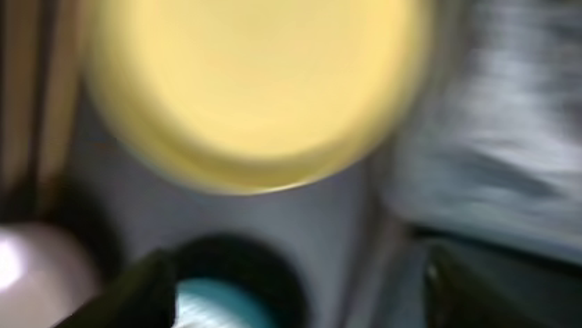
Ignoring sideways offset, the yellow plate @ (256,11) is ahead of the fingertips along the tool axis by 19.0 cm.
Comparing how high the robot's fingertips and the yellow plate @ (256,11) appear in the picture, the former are lower.
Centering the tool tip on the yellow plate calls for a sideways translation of 2.1 cm left.
